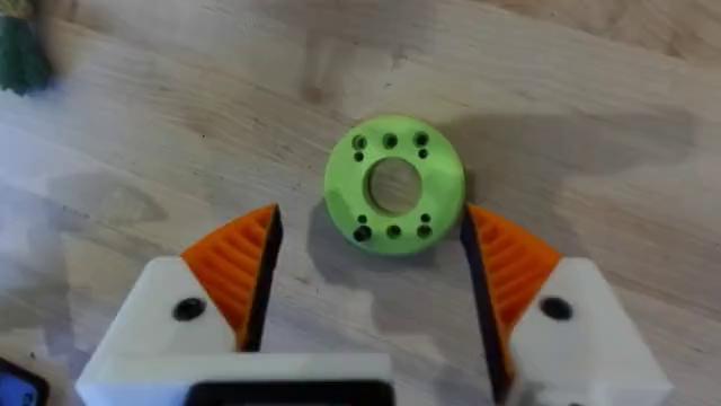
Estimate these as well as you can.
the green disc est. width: 8.7 cm
